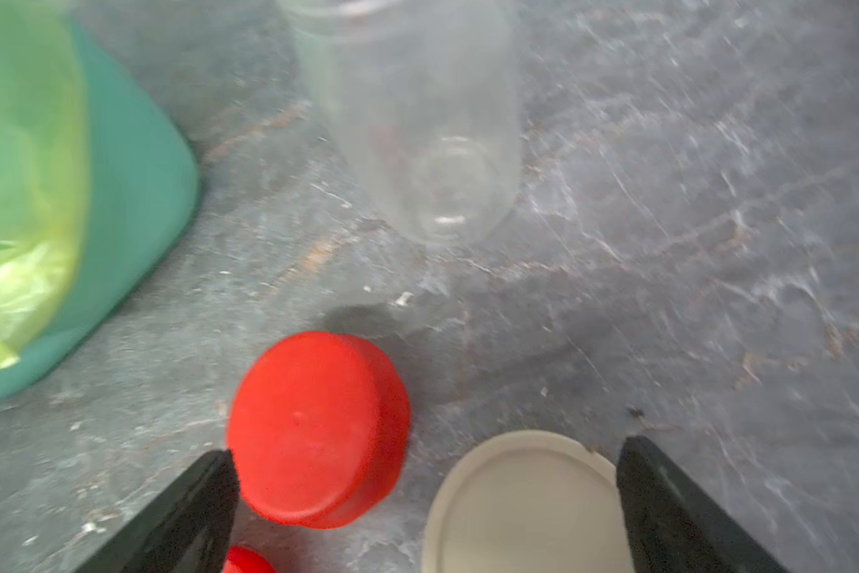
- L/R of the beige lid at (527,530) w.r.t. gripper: Right.
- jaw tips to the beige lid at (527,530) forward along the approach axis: 1.1 inches.
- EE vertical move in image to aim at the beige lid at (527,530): Down.
